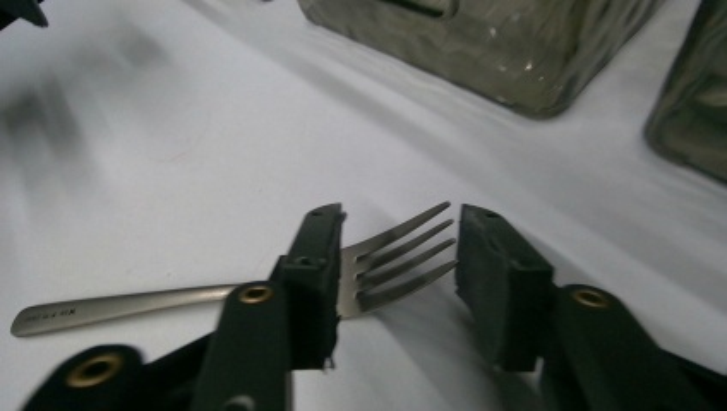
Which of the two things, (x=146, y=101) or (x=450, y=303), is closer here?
(x=450, y=303)

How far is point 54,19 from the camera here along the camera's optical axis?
34.8 centimetres

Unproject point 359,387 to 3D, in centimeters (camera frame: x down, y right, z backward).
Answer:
(5.1, -0.1, -10.4)

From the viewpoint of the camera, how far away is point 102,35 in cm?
29.1

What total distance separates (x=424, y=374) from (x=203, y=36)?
0.772 ft

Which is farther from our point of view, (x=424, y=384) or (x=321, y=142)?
(x=321, y=142)

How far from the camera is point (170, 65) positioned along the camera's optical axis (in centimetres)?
23.0

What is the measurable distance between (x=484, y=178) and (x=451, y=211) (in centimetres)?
1.5

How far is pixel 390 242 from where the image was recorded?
0.387 ft

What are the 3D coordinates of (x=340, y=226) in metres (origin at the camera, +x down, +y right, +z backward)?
(0.005, -0.006, -0.091)

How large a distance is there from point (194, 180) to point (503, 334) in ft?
0.488

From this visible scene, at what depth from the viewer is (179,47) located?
0.239 meters

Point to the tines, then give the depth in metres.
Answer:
[398, 256], 0.117 metres

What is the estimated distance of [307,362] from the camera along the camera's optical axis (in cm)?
7.1

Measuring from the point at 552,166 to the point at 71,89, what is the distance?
310mm

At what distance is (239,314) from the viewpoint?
0.062 m

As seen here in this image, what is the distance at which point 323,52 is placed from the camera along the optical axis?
184mm

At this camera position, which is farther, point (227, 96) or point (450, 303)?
point (227, 96)
